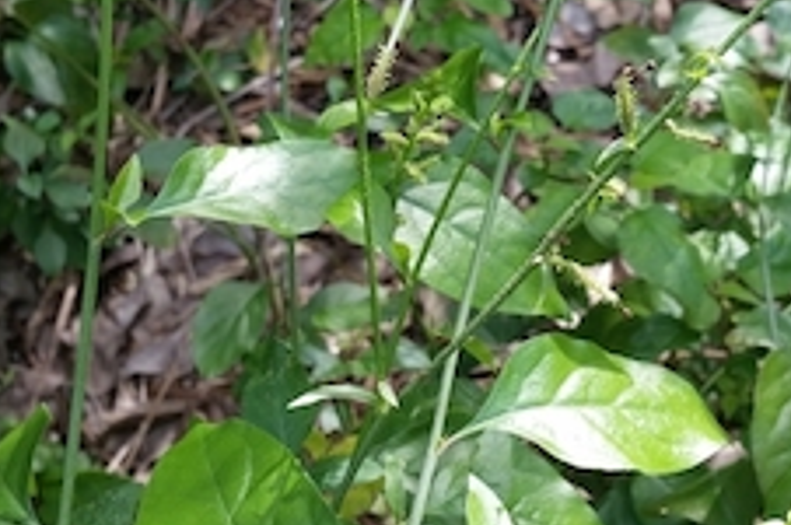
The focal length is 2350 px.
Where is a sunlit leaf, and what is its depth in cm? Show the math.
Position in the image: (600, 407)
Endpoints: (495, 386), (722, 439)
Apparent span = √((722 - 495)² + (439 - 386)²) = 233 px
Real span ≈ 5.5 cm
Depth = focal length × real span / apparent span = 2350 × 5.5 / 233 = 55.5 cm
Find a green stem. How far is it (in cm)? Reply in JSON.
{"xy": [82, 376], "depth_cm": 55.4}
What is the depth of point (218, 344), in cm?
73.6
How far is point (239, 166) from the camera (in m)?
0.539
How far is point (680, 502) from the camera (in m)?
0.671
